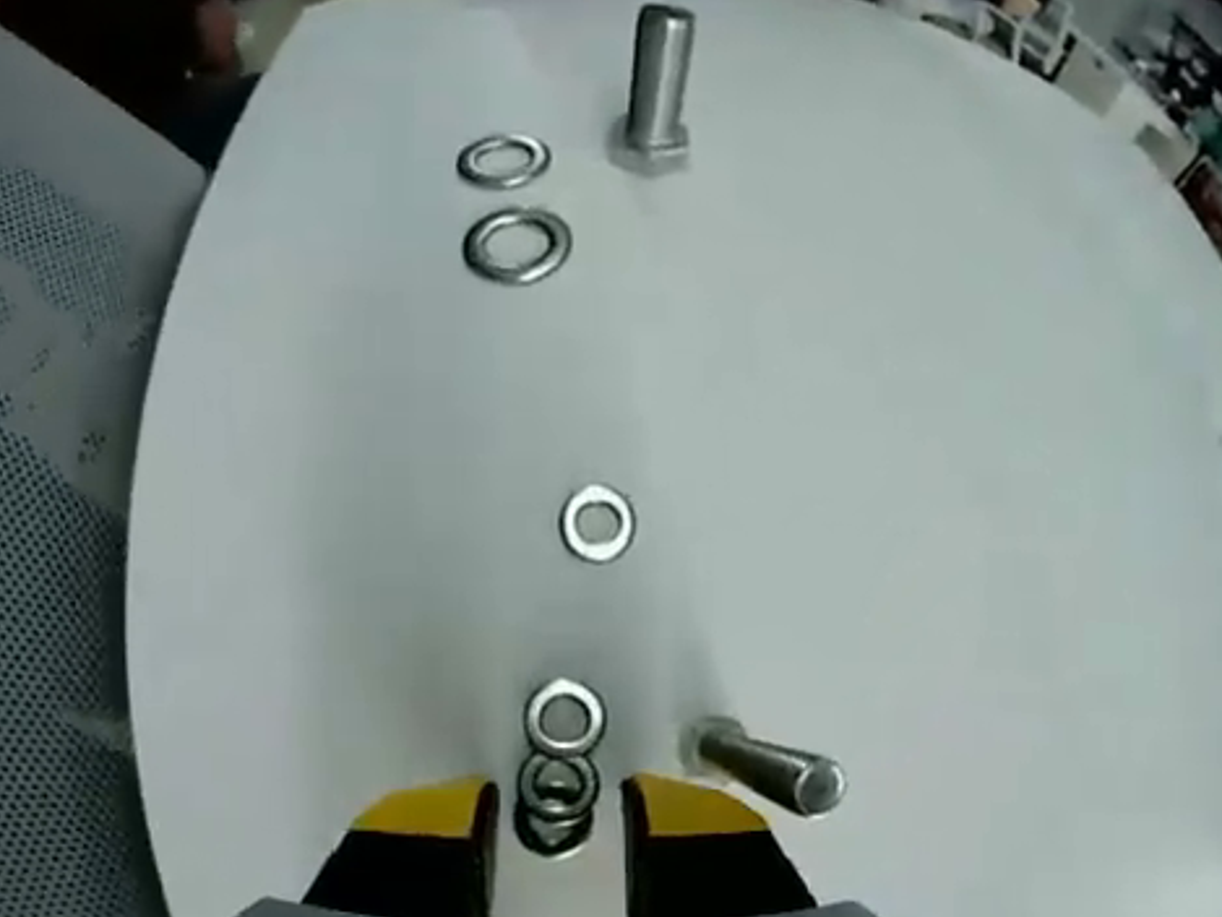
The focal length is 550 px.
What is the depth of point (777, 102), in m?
0.190
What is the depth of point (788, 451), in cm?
14.1
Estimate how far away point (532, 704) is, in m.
0.127
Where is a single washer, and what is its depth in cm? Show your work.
Pixel: (597, 524)
Endpoints: (597, 485), (597, 564)
Span in the image = 564 - 485 = 79 px
Physical span ≈ 2.0 cm
Depth = focal length × physical span / span in the image = 550 × 2.0 / 79 = 13.9 cm
